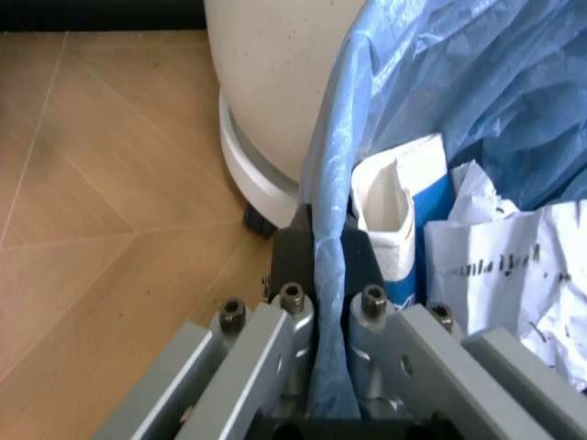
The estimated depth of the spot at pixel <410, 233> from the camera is 150 mm.
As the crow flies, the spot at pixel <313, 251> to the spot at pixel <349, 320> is 24 mm.
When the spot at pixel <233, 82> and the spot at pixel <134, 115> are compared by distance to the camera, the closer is the spot at pixel <233, 82>.
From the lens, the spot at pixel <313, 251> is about 109 mm away.
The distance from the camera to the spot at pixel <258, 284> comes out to 463 mm.
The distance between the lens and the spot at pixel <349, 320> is 93 mm.
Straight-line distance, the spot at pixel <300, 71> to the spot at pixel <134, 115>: 459 mm.
